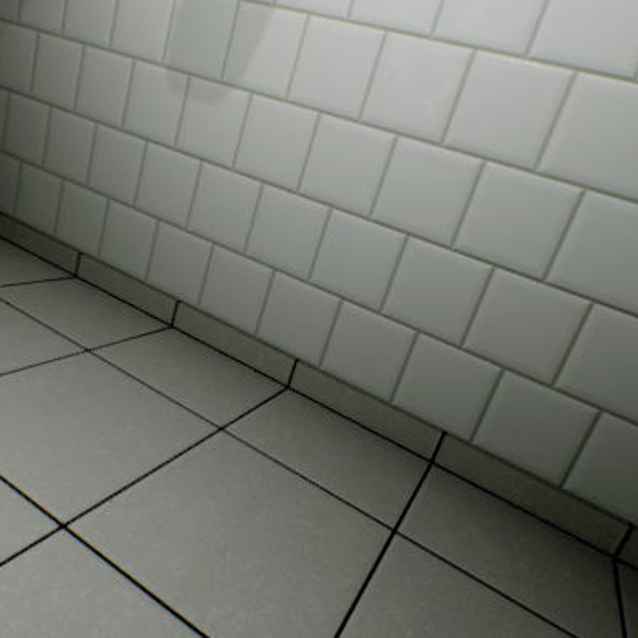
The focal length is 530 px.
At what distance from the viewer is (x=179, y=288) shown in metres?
1.88

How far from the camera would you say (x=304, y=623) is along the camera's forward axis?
0.93 m

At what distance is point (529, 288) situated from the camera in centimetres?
141

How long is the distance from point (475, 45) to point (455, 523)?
3.97 feet

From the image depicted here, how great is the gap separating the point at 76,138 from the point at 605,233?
1813mm

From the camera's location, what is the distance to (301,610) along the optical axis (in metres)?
0.96

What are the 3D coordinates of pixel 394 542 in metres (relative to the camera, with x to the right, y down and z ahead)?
(0.16, 0.50, 1.20)

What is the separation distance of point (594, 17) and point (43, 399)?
5.24 ft

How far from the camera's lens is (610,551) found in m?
1.42

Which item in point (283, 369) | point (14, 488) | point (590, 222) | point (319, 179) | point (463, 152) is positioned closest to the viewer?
point (14, 488)

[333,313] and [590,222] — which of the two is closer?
[590,222]

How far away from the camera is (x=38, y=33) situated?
1.95 m

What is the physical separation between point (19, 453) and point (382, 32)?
4.54 ft

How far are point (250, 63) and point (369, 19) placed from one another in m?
0.39

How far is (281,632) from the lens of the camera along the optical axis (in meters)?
0.90

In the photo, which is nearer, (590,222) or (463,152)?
(590,222)

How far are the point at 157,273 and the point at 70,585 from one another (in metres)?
1.23

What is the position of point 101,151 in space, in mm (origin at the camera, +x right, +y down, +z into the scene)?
(-815, -630, 1923)

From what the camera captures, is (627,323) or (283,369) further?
(283,369)

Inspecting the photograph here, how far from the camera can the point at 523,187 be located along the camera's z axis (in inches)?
54.0

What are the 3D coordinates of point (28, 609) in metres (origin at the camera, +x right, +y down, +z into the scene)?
(-0.44, 0.44, 0.79)

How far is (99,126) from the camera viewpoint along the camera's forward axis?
1.91 metres

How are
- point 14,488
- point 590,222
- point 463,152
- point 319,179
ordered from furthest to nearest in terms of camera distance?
point 319,179
point 463,152
point 590,222
point 14,488
